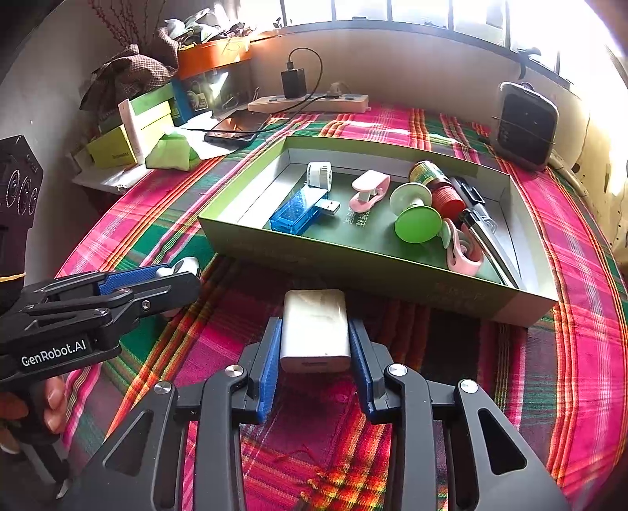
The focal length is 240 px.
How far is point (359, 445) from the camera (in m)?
0.09
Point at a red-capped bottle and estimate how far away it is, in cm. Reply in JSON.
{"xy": [439, 188], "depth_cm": 16.0}
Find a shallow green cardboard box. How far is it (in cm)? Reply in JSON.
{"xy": [352, 267], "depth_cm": 12.7}
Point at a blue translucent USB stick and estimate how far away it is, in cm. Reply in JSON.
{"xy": [300, 212], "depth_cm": 17.2}
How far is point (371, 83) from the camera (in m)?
0.44
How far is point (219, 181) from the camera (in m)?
0.25
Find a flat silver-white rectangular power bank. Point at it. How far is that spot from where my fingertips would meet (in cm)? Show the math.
Where the fingertips would meet: pixel (314, 330), depth ≈ 12.9 cm
Flat silver-white rectangular power bank: pixel (314, 330), depth ≈ 10.7 cm
Ahead = object depth − fingertip depth = 10.7 − 12.9 = -2.2 cm
Right of the fingertips ≈ 0.0 cm
Down from the fingertips ≈ -0.6 cm
Straight-line distance = √(ahead² + right² + down²) = √((-2.2)² + 0.0² + (-0.6)²) = 2.3 cm
